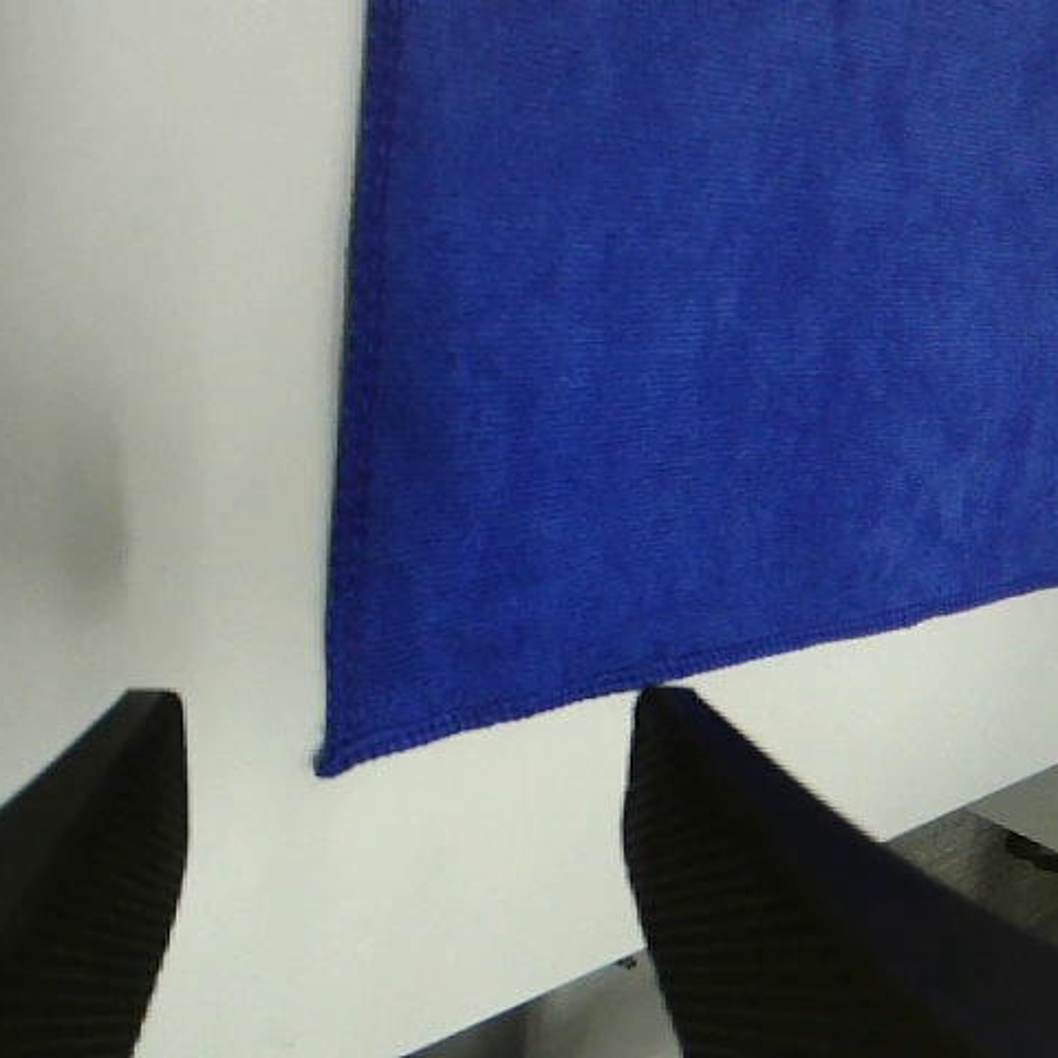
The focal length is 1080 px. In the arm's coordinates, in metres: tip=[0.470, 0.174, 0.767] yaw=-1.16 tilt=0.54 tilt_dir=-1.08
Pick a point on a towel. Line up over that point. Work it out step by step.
Towel: at (730, 364)
Going straight down, the gripper lands at: (255, 627)
Error right in the image ≈ 0.097 m
Error up in the image ≈ 0.028 m
Image right, in the arm's axes = (cos(yaw), sin(yaw)) = (cos(-1.16), sin(-1.16)) = (0.399, -0.917)
Image up, in the arm's axes = (-sin(yaw), cos(yaw)) = (0.917, 0.399)
Move = error right · image right + error up · image up = 0.097 · (0.399, -0.917) + 0.028 · (0.917, 0.399) = (0.064, -0.078) m
New position = tip + move = (0.470, 0.174) + (0.064, -0.078) = (0.534, 0.096) m
Distance to move = √(0.064² + (-0.078)²) = 0.101 m
Already lined up (within 0.02 m)? 0.101 ≥ 0.02, so no
